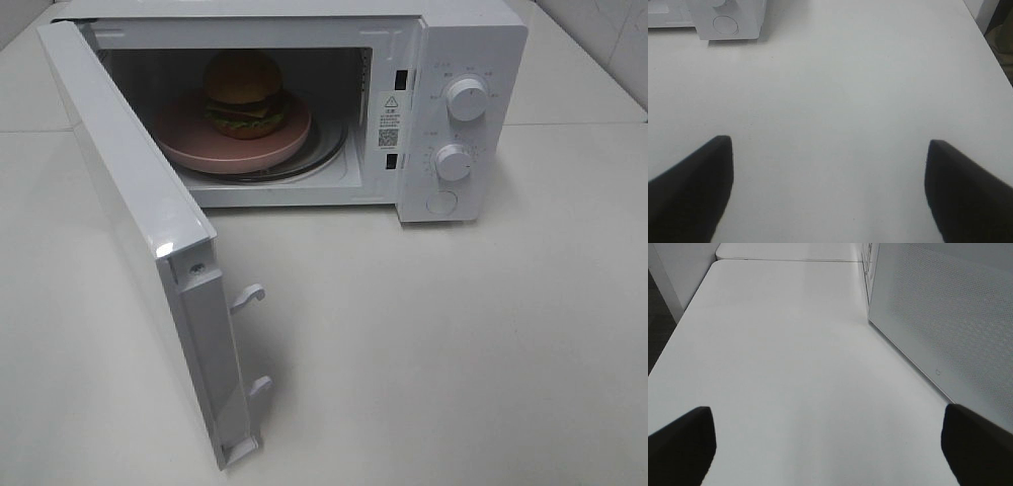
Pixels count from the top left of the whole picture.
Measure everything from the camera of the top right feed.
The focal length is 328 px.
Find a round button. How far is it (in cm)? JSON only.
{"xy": [724, 25], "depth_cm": 49.6}
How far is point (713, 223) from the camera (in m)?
0.101
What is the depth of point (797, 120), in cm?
43.0
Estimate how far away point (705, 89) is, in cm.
46.7
